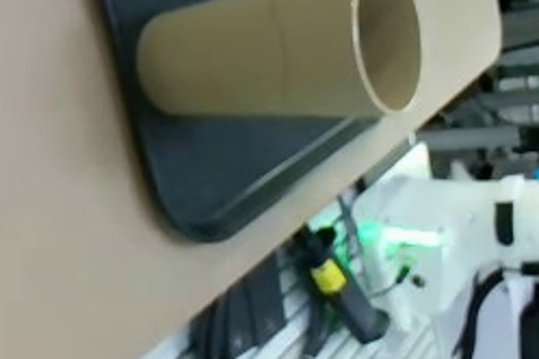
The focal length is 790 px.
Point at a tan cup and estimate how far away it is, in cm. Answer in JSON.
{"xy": [325, 42], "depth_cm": 39.3}
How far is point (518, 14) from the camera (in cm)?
253.5
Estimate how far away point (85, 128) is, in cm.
44.2
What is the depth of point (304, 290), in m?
0.891
